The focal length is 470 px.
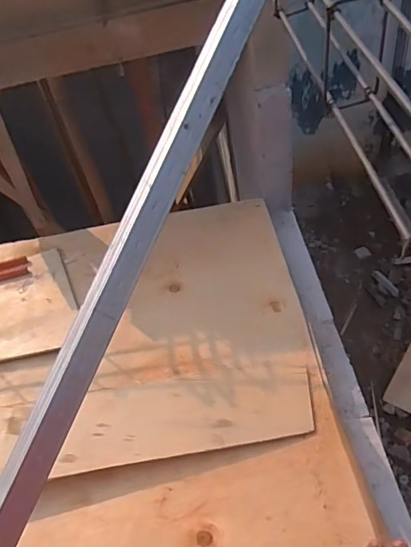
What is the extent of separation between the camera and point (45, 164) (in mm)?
1989

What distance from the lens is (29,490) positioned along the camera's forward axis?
472 millimetres

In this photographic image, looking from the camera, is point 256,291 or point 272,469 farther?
point 256,291

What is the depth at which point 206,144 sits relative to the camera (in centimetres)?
186.9

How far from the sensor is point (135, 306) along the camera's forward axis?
0.992 meters

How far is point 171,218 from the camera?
1209 millimetres

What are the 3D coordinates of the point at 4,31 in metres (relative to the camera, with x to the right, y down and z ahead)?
(-0.374, -0.448, 0.927)

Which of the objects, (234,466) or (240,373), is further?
(240,373)

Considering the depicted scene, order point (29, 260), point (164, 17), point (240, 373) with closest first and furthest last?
point (240, 373) → point (164, 17) → point (29, 260)

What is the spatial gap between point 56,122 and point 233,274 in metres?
1.281

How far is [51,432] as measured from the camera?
19.01 inches

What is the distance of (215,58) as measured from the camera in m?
0.584

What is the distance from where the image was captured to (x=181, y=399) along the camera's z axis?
808 millimetres

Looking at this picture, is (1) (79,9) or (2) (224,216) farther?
(2) (224,216)

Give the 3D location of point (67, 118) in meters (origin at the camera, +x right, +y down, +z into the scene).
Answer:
(-0.555, -0.614, 1.971)

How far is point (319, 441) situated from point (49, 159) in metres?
1.636

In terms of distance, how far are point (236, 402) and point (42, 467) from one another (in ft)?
1.300

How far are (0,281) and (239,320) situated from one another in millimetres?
565

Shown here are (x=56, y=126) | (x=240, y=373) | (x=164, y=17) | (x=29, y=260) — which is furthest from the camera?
(x=56, y=126)

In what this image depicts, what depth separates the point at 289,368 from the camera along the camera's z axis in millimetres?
842

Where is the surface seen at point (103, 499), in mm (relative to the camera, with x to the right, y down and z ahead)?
(-160, 360, 729)

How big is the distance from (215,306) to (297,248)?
27.3 cm

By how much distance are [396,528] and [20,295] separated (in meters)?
0.869
